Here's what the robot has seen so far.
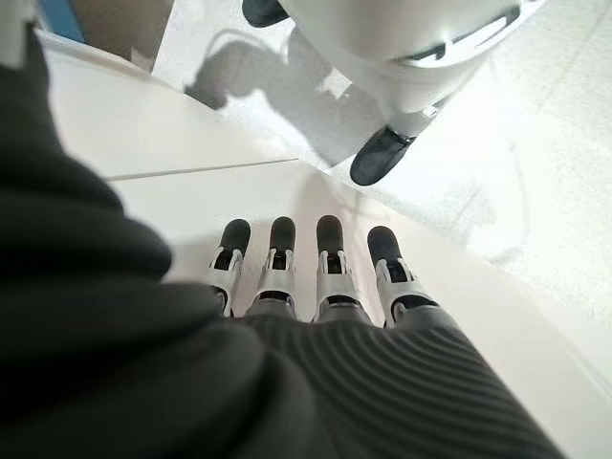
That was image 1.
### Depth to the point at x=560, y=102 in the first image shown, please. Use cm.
about 45.9 centimeters

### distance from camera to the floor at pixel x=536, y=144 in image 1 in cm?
about 47.8 centimeters

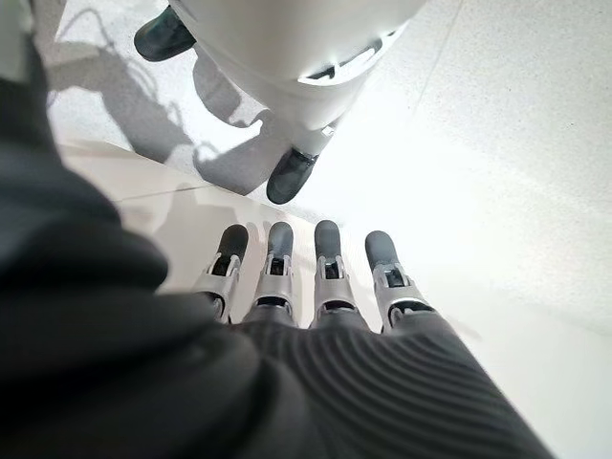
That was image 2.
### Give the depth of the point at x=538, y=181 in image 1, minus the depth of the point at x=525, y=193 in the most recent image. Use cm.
-9.1 centimeters

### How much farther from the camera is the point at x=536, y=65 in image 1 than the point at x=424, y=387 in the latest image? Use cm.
39.1 centimeters

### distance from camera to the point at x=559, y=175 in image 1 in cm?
about 47.8 centimeters

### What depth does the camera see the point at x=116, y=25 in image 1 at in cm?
about 59.7 centimeters

